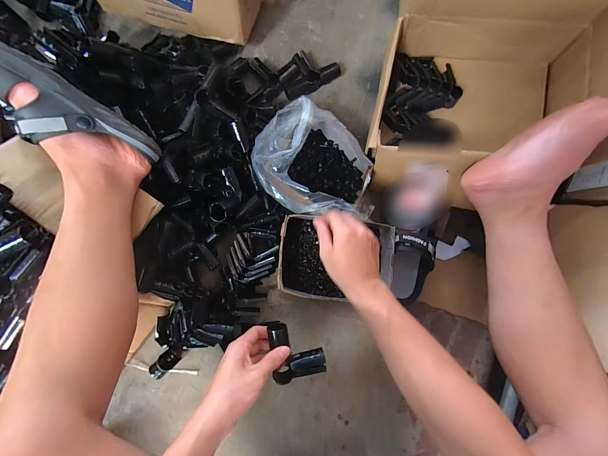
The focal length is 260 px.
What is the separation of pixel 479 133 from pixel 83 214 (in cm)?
73.2

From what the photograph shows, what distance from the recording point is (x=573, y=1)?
1.519 ft

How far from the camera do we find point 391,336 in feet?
1.101

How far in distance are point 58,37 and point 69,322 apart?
1.446 ft

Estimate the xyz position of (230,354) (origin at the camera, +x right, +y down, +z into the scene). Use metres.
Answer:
(-0.098, 0.170, 0.353)

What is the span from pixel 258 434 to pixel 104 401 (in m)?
0.323

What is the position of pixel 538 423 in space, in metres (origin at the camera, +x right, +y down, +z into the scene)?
(0.320, 0.267, 0.361)

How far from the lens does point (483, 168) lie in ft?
1.396

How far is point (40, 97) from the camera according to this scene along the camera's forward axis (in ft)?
1.096

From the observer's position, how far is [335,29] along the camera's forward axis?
2.094ft

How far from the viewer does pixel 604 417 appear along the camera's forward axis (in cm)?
31.8

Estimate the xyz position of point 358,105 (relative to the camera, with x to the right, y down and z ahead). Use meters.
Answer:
(0.129, -0.285, 0.617)

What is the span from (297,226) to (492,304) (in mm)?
354

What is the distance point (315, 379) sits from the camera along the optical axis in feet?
1.817

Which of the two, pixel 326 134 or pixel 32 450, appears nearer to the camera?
pixel 32 450

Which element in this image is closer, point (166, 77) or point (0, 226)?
point (0, 226)

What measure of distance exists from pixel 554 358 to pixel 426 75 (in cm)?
53.3

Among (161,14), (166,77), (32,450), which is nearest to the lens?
(32,450)

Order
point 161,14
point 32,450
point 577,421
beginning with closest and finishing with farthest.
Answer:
point 32,450 → point 577,421 → point 161,14

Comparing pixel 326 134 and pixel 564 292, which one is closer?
pixel 564 292

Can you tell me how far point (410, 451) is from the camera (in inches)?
21.34

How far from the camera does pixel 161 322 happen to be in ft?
1.647

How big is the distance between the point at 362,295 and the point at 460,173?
0.960 ft
